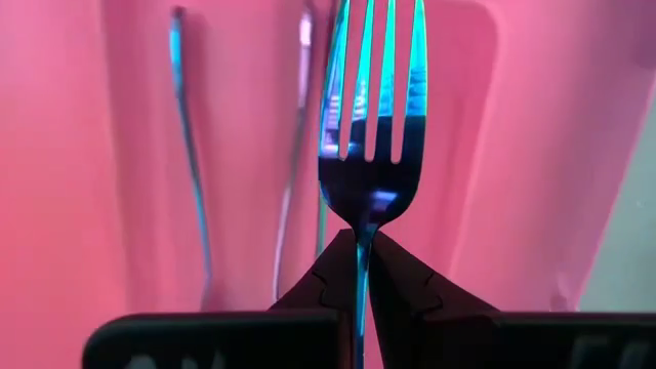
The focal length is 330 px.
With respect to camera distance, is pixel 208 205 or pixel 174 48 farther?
pixel 208 205

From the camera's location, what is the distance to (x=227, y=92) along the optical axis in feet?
0.468

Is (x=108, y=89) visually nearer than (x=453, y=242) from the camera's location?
Yes

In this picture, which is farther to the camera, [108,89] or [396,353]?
[108,89]

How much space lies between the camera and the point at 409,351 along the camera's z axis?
0.208 ft

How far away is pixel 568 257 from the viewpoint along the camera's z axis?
18.7 centimetres

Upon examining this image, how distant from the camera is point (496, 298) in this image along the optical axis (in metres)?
0.189

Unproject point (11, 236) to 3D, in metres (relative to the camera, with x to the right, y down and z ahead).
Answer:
(-0.146, 0.022, 0.150)

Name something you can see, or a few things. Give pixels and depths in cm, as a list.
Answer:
- flat pink plastic tray [71, 154]: 14.3 cm
- slim iridescent blue-violet metal fork [371, 182]: 9.2 cm

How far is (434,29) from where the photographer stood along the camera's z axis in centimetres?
14.4

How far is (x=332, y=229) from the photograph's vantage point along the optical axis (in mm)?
165

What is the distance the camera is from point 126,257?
0.159m

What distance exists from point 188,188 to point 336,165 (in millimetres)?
91

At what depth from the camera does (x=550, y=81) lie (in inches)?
6.15

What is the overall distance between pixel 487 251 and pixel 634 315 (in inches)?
6.08

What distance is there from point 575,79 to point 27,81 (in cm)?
24.2

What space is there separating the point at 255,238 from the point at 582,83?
0.175 m

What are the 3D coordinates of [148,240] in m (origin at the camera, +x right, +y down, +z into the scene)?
(-0.088, 0.025, 0.158)
